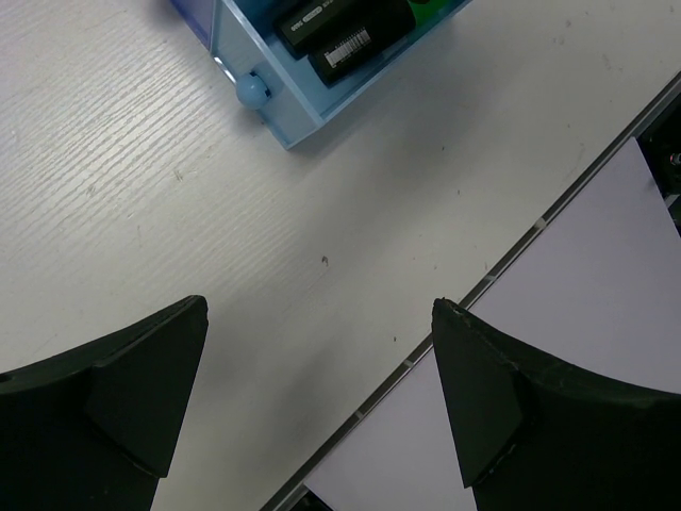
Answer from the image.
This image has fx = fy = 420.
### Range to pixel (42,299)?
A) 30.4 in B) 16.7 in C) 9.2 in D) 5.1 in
C

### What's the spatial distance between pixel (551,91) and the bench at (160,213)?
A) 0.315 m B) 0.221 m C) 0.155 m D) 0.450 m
A

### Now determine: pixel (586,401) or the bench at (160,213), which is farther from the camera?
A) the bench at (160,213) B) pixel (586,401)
A

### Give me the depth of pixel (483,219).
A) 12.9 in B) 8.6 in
A

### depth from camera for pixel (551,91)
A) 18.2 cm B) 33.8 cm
B

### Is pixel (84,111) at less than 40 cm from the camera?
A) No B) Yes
B

